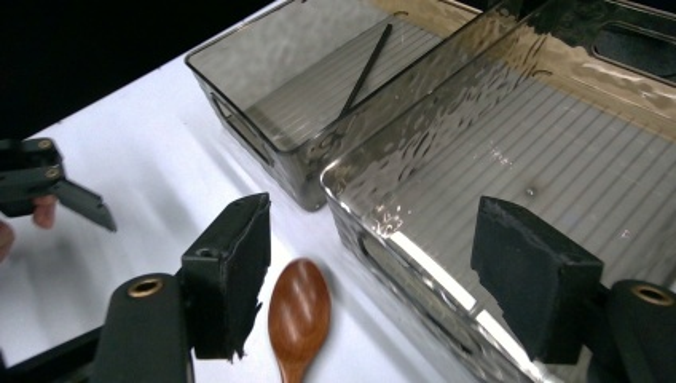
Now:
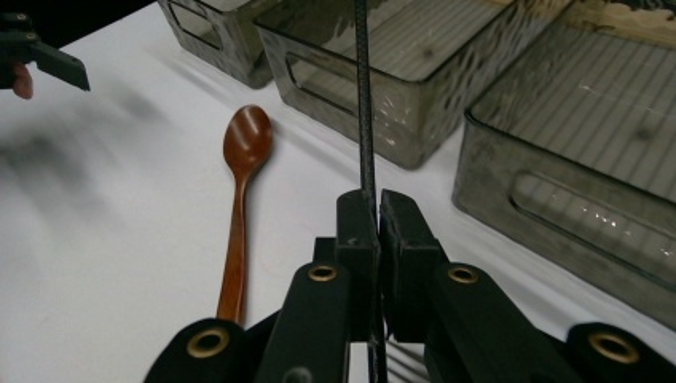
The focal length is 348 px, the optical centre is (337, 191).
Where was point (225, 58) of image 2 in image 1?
[275, 174]
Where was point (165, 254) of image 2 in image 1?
out of view
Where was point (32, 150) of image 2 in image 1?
[54, 256]
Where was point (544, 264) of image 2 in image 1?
out of view
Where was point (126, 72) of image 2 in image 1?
[160, 152]
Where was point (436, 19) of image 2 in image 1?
[539, 131]
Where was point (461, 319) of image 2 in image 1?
on the gripper
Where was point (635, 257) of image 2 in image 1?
out of view
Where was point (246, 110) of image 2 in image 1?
[298, 269]
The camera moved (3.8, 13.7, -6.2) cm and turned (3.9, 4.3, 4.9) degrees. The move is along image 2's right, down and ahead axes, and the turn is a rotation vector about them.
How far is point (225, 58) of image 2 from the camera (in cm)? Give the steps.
In image 1: (275, 174)
Lens distortion: small
With the camera's turn undone = (275, 174) rotated by (-3.9, -4.3, -4.9) degrees = (247, 204)
Disparity in y = 204 - 58 = 146 px
Pixels from centre = 204 - 191 = 13 px
Depth = (focal length · move down - pixels from centre · move ahead) / disparity = (348 · 13.7 - 13 · (-6.2)) / 146 = (4767.6 - (-80.6)) / 146 = 4848.2 / 146 = 33.2 cm
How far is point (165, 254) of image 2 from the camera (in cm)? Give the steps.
In image 1: out of view, so can't triangulate
Depth by eye ≈ 24.0 cm
